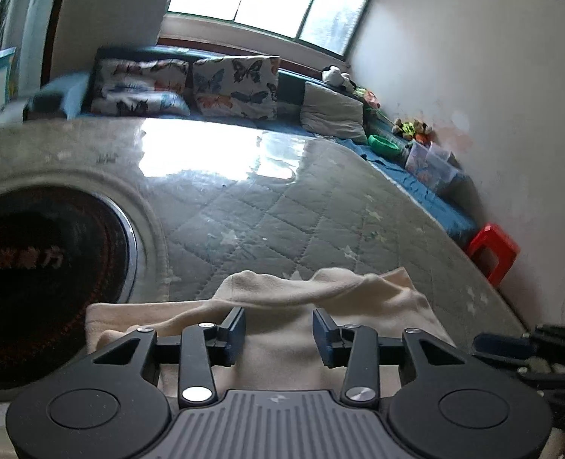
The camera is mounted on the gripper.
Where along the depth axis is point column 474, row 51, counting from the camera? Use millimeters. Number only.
1511

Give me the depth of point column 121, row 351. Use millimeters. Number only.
77

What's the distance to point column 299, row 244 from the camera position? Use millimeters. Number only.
288

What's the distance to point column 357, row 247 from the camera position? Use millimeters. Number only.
320

